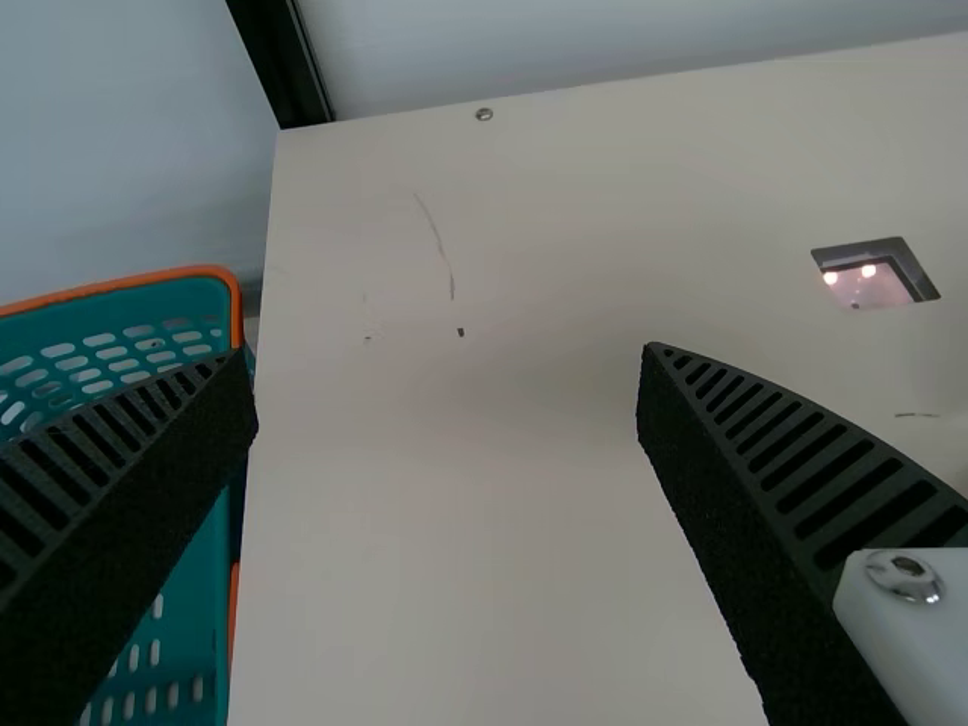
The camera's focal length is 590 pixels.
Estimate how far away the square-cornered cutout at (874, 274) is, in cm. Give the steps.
Physical size ≈ 6.3 cm
Endpoints: (824, 282), (922, 267)
Size in pixels = √((922 − 824)² + (282 − 267)²) = 99 px
Distance from the camera = focal length × physical size ÷ size in pixels = 590 × 6.3 ÷ 99 = 37.5 cm
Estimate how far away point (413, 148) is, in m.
0.452
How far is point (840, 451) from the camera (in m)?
0.079
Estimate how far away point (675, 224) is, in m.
0.397
